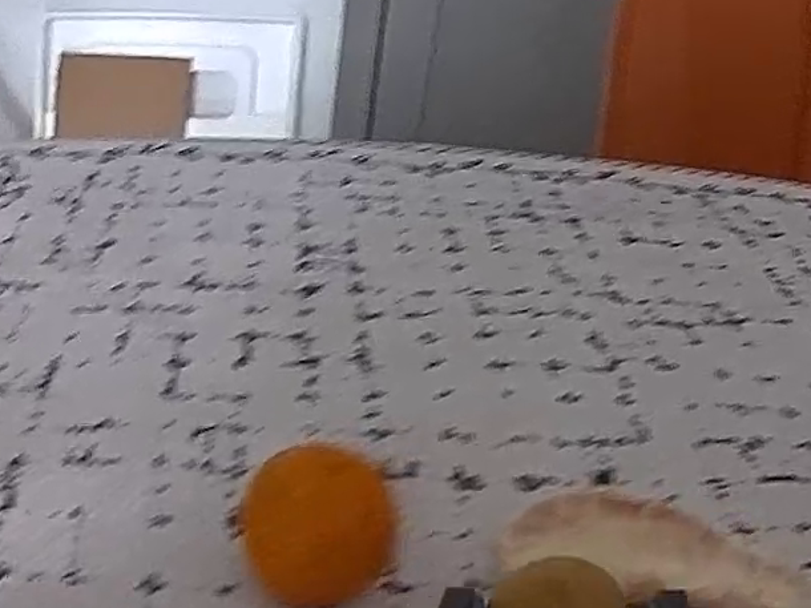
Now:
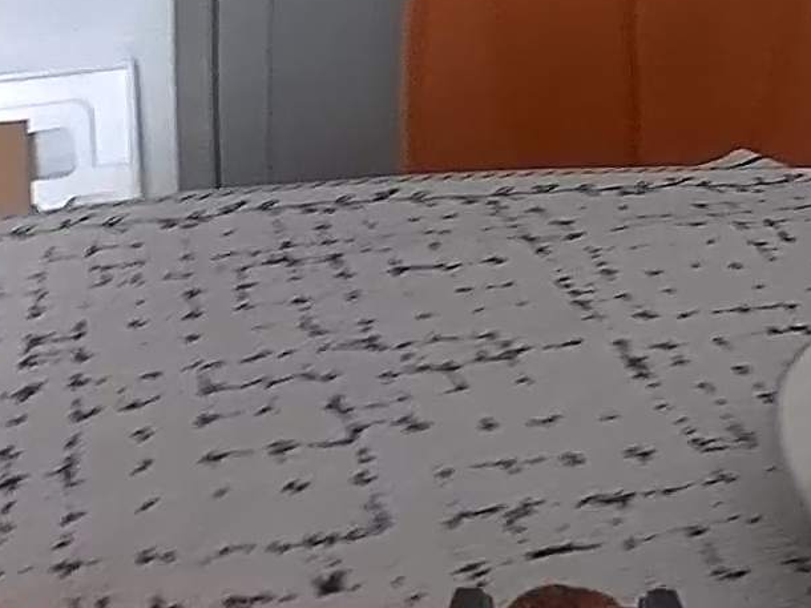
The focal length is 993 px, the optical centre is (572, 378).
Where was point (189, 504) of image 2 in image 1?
[480, 399]
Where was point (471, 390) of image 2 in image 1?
[705, 345]
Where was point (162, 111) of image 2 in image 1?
[325, 70]
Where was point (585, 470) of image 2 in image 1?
[800, 422]
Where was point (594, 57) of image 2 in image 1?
[774, 80]
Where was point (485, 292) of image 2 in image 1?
[706, 269]
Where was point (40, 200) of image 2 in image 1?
[193, 138]
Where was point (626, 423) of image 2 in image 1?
out of view
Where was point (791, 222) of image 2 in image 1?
out of view
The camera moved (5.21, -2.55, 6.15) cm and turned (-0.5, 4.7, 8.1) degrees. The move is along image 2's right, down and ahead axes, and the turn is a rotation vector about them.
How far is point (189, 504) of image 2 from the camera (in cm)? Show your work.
Same point in image 1: (480, 399)
Lens distortion: too large to triangulate
Depth ≈ 26.6 cm
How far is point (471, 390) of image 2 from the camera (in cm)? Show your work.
Same point in image 1: (705, 345)
Lens distortion: small
With the camera's turn undone = (705, 345) rotated by (0.5, -4.7, -8.1) degrees = (617, 324)
Disparity in x = 617 - 471 = 146 px
Pixels from centre = 617 - 572 = 45 px
Depth = (focal length * move right - pixels from centre * move ahead) / disparity = (993 * 5.21 - 45 * 6.15) / 146 = (5173.53 - 276.75) / 146 = 4896.78 / 146 = 33.5 cm
